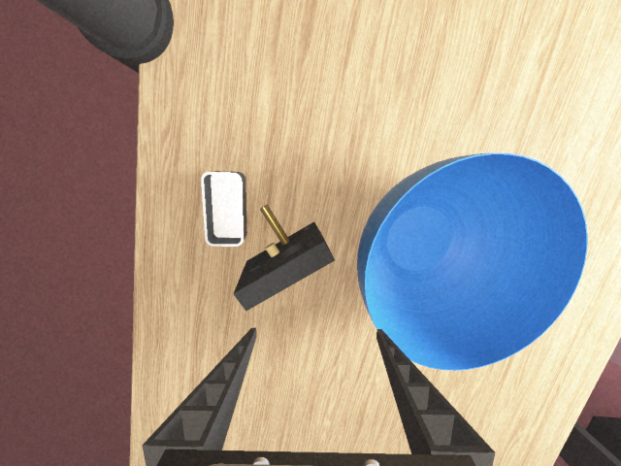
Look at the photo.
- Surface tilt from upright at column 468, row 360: 1 deg
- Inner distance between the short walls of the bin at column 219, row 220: 7.9 cm
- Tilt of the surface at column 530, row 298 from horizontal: 81 deg
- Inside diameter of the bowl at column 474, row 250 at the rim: 21.5 cm
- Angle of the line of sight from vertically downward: 16 deg
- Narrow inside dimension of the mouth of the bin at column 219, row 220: 3.8 cm
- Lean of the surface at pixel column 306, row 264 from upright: 90 deg
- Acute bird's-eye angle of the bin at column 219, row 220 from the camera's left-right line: 88 deg
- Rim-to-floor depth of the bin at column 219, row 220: 2.8 cm
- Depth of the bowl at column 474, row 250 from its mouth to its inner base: 11.4 cm
